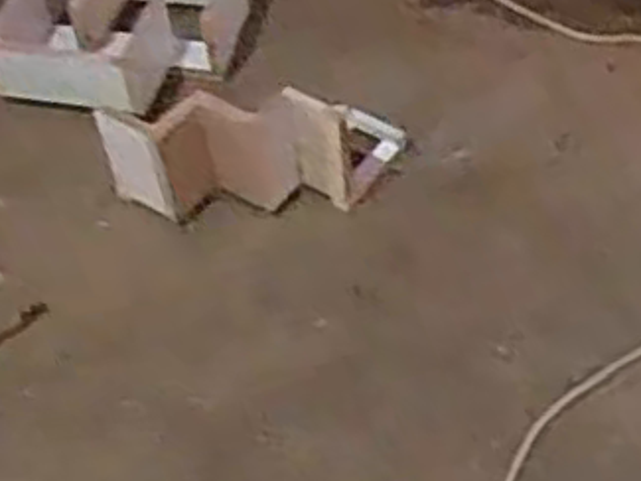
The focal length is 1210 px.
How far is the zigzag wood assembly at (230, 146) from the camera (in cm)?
153.0
